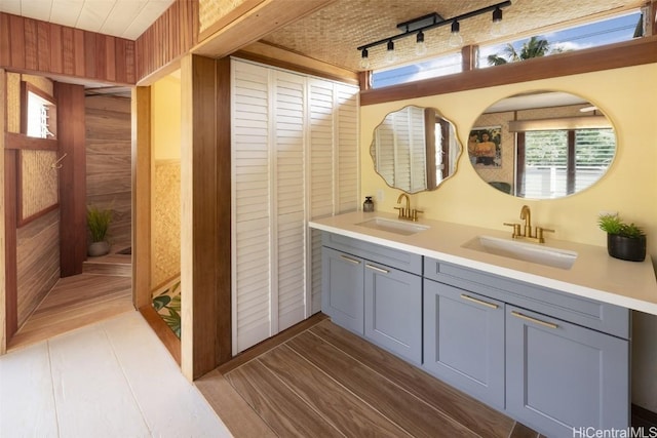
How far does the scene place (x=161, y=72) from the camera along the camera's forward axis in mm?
2264

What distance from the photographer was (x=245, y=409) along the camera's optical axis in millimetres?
1762

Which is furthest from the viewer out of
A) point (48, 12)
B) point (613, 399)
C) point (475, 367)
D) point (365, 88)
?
point (365, 88)

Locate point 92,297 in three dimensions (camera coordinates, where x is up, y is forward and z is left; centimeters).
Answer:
(-76, 311, 227)

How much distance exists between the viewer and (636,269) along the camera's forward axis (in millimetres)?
1427

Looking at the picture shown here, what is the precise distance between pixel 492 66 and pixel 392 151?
0.93 metres

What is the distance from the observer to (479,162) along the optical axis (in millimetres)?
2201

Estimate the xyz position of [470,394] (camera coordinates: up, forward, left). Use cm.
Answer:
(-97, 178, -78)

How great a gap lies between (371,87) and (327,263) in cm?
161

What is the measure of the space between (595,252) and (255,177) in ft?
6.60

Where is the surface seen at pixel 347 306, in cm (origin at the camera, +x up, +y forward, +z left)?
(-65, 241, -14)

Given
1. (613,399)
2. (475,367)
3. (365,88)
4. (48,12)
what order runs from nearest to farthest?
(613,399)
(475,367)
(48,12)
(365,88)

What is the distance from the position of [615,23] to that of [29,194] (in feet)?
14.3

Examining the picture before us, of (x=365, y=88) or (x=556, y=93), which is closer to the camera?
(x=556, y=93)

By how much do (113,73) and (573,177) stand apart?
10.6ft

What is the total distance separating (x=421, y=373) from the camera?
2039 millimetres

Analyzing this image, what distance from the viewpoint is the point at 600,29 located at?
69.1 inches

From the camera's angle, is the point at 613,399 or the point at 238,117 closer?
the point at 613,399

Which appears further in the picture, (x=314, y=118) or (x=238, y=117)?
(x=314, y=118)

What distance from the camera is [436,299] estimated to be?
1.86m

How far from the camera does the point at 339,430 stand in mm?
1637

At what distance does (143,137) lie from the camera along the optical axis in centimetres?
278

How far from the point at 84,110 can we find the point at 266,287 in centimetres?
311
